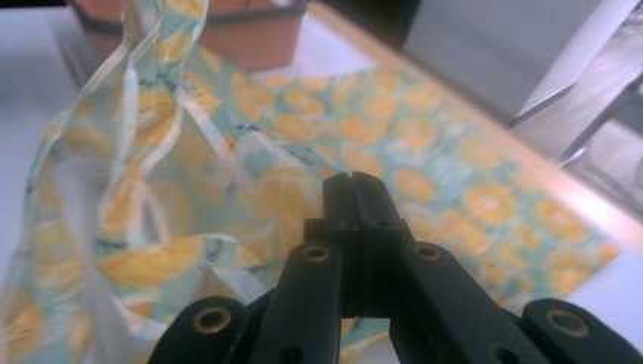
If you stretched a string from the bin at pixel <243, 29> straight to pixel <416, 105>, how long would it be? (Unit: cm) A rough figure will do.
=> 24cm
The bin at pixel <243, 29> vs pixel <577, 82>, which is nearer the lens?
=> the bin at pixel <243, 29>
What's the distance to pixel <614, 188> from the camera position? (Unit: cm) A rough figure will do.
=> 146cm
From the camera, how far is pixel <414, 322>? (Unit: cm) A rough figure will do.
=> 6cm
Answer this for the image: pixel <255, 313> closer to the camera than pixel <34, 301>?
=> yes
